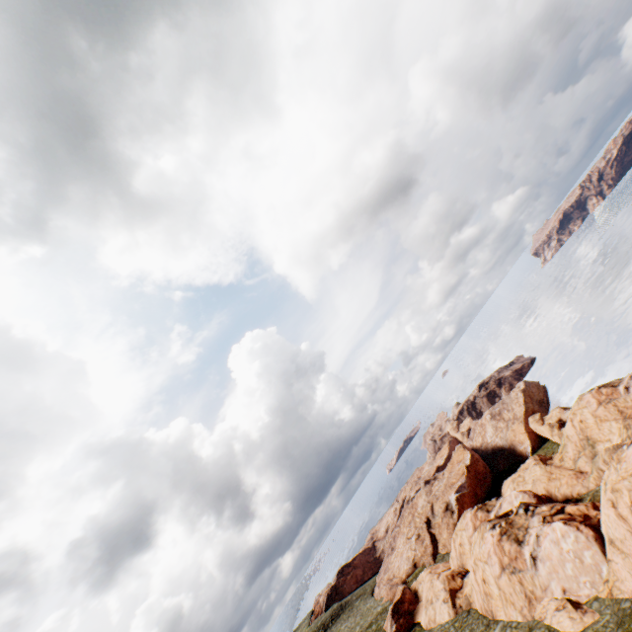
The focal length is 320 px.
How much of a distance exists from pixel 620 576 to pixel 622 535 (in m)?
2.89

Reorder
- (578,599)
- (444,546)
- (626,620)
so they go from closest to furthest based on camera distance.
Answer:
(626,620) < (578,599) < (444,546)

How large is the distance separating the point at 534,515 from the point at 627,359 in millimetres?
52588

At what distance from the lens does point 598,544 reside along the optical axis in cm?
2523

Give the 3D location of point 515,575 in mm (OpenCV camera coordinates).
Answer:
(19054, 24699, 30109)

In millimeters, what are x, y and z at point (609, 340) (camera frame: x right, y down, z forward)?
(69029, 5685, 74250)

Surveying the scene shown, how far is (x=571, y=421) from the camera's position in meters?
48.4

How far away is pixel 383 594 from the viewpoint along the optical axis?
2510 inches

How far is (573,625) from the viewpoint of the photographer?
76.9 ft

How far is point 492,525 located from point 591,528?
1051 cm

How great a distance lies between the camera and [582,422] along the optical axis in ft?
153

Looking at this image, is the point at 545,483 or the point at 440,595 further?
the point at 545,483

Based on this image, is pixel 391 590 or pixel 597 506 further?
pixel 391 590

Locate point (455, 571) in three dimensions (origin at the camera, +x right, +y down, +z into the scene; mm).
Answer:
(19042, 34786, 43062)

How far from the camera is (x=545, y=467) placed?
49781 millimetres

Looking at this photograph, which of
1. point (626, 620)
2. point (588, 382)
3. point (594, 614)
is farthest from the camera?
point (588, 382)

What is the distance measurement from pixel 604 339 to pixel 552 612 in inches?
2926

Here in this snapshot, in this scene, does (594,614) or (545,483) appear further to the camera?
(545,483)

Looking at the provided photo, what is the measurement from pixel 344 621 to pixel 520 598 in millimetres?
54984

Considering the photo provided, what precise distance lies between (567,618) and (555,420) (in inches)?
2027

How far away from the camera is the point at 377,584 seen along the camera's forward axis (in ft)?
229

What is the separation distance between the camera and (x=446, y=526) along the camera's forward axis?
61.1 m

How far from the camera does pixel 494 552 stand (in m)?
32.4
